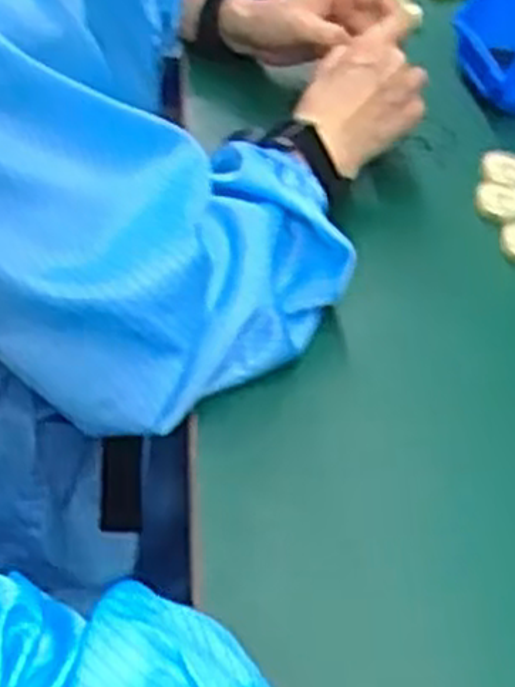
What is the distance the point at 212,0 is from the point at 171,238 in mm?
353

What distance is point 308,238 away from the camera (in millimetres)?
632

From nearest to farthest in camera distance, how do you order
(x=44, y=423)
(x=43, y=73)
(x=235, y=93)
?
(x=43, y=73), (x=44, y=423), (x=235, y=93)

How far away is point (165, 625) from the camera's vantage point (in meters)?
0.394

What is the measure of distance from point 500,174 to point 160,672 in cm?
48.7

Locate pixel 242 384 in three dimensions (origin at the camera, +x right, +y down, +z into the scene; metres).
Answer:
(-0.008, 0.023, 0.594)

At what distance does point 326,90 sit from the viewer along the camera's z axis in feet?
2.322

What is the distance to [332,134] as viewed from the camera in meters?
0.706

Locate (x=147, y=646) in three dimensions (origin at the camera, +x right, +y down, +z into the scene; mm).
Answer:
(-40, 109, 388)

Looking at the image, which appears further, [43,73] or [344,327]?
[344,327]

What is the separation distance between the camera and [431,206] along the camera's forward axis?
0.749 m

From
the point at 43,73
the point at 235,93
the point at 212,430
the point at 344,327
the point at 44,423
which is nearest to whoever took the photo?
the point at 43,73

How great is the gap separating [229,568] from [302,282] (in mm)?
176

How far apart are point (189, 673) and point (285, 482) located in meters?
0.209

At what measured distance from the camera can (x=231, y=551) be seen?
0.560 m

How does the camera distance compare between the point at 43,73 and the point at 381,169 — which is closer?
the point at 43,73

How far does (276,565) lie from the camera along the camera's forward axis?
56.2 cm

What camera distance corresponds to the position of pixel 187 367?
0.569 m

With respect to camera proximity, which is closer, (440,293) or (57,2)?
(57,2)

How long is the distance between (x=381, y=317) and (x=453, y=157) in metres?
0.186

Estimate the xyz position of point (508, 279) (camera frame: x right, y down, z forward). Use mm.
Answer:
(163, -42, 696)

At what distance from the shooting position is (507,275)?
0.699 meters

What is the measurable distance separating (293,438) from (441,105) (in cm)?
34.3
